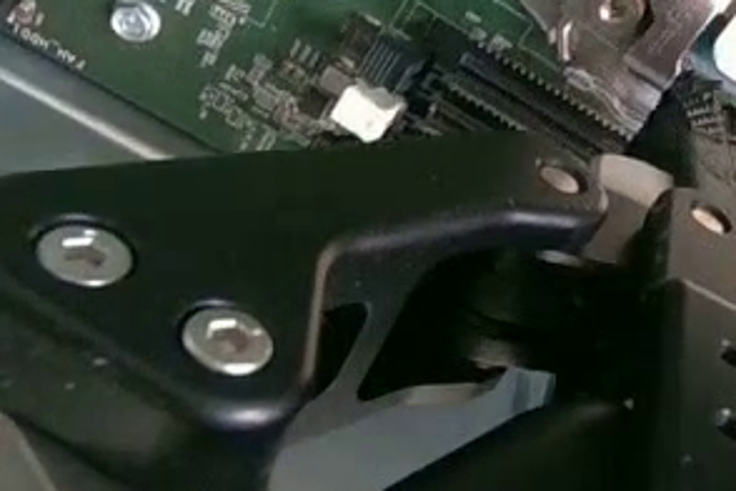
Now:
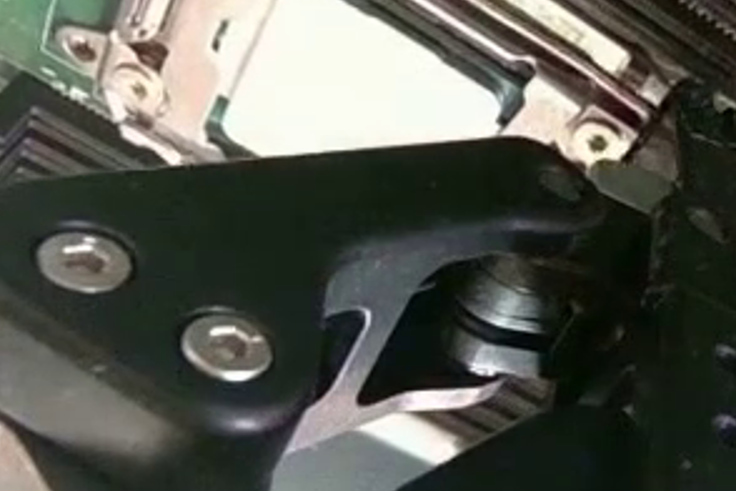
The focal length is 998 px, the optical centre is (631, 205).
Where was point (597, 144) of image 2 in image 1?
out of view
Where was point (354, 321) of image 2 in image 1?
on the gripper
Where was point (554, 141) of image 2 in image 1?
out of view
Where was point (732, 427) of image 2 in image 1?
on the gripper
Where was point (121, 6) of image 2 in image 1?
out of view
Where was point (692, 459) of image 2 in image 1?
on the gripper
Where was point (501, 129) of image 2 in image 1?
out of view
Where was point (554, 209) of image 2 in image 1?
on the gripper
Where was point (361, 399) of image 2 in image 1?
on the gripper
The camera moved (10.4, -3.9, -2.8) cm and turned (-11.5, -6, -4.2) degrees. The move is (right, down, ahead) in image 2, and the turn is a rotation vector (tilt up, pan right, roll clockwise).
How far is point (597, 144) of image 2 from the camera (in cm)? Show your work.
In image 1: out of view, so can't triangulate
Estimated depth ≈ 16.5 cm
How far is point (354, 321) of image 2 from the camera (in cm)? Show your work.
In image 1: it moves with the camera, so can't triangulate
Estimated depth ≈ 9.3 cm
